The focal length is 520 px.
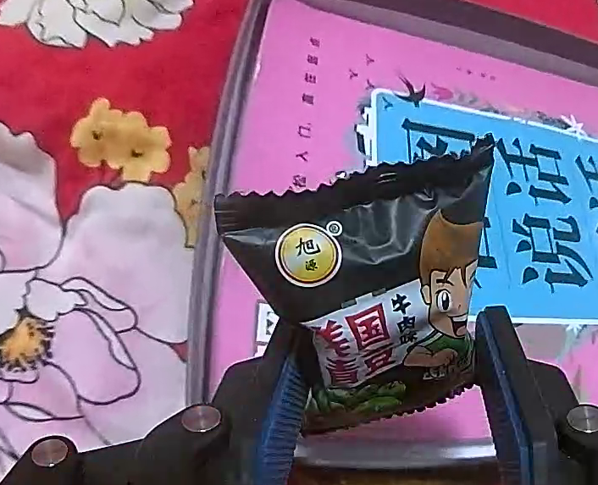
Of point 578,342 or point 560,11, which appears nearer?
point 578,342

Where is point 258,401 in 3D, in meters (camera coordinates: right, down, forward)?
(-0.008, 0.028, 0.088)

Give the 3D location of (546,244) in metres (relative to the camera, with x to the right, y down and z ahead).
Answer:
(0.111, 0.002, 0.218)

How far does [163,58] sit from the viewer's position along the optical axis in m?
0.218

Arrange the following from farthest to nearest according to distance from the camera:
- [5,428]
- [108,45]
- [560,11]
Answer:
[560,11], [108,45], [5,428]

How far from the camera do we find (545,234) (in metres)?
0.220

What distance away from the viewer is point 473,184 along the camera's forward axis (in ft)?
0.293

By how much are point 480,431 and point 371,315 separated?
0.307 feet

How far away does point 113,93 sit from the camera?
19.9 cm

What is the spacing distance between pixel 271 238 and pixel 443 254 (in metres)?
0.031

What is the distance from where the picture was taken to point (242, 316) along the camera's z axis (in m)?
0.180

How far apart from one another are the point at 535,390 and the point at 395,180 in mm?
45

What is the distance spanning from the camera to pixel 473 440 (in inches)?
6.03

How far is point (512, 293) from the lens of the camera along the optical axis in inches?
8.01

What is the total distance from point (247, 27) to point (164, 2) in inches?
2.20

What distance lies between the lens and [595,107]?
0.905 ft

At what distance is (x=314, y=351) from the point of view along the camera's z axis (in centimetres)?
9.7

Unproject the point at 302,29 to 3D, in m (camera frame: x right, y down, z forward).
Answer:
(-0.001, -0.107, 0.250)

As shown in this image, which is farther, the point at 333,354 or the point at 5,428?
the point at 5,428

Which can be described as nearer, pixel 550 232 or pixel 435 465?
pixel 435 465

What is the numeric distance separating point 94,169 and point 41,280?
0.047 metres

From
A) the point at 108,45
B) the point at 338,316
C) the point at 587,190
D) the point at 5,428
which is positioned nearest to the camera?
the point at 338,316

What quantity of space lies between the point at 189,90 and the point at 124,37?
41 mm
